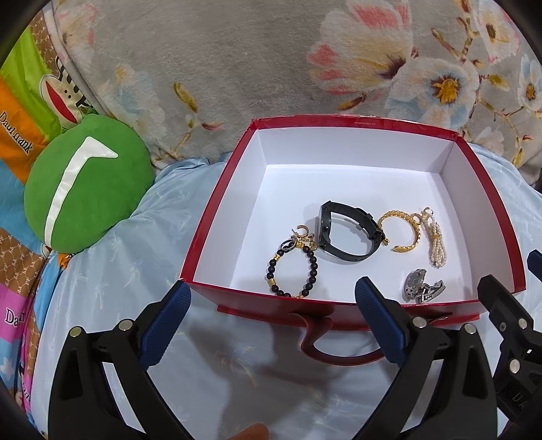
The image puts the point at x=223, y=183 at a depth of 22 centimetres.
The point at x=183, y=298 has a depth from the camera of 10 centimetres.
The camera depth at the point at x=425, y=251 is 20 centimetres.
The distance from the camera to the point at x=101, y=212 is 33 centimetres.
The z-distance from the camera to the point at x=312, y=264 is 23 centimetres.
